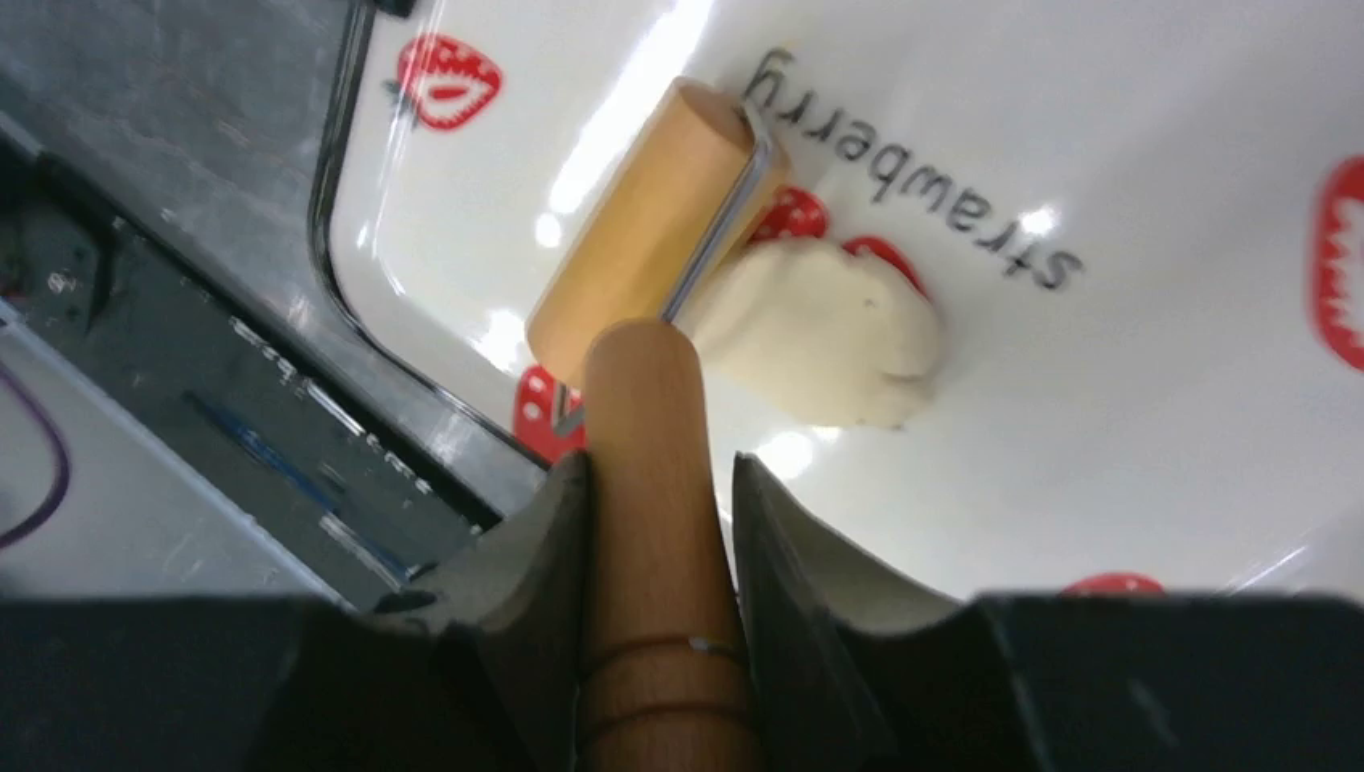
Question: Estimate the camera's range to the cylinder seen at <652, 225>.
Answer: About 7.1 inches

Question: How long is the cylinder seen at <652, 225>?
Answer: About 3.7 inches

Question: Please work out how wide the cylinder seen at <652, 225> is.
Answer: About 1.1 inches

